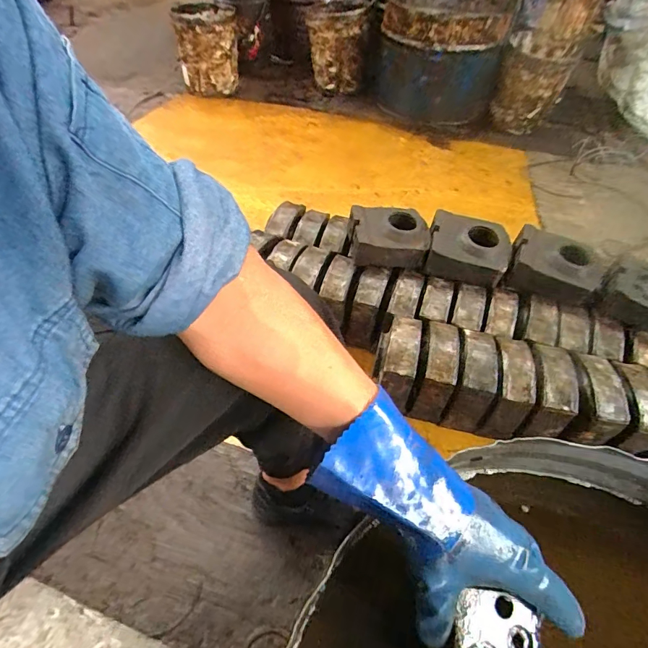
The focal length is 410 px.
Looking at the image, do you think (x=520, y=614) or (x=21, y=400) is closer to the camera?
(x=21, y=400)

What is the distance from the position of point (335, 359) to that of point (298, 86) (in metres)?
2.371

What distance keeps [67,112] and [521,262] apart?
37.41 inches

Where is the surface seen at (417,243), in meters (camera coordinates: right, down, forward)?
(0.222, -0.191, 0.983)

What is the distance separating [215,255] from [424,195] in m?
1.503

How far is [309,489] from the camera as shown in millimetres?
673

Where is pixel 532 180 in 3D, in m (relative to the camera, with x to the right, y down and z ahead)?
(0.896, -0.617, 1.781)

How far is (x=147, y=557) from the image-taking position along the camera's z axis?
2.354 ft

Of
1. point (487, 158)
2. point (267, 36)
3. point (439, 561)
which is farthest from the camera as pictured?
point (267, 36)

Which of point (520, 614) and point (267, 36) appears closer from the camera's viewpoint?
point (520, 614)

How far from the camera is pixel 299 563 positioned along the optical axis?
0.704 meters

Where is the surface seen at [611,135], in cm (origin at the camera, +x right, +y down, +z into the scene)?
(140.9, -92.3, 203.1)

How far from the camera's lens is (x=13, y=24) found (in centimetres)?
18.5

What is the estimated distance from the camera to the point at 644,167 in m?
1.956

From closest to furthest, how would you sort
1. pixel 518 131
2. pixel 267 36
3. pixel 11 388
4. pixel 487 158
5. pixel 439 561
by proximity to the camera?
pixel 11 388 < pixel 439 561 < pixel 487 158 < pixel 518 131 < pixel 267 36

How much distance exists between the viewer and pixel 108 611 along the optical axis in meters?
0.656

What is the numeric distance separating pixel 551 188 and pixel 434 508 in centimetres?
180.3

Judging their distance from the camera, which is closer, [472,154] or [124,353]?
[124,353]

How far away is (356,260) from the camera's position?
3.449 ft

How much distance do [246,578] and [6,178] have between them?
708 mm

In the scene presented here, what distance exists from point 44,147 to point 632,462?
23.22 inches

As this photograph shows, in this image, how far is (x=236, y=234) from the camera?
0.297 m

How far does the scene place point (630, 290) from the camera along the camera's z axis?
0.904m
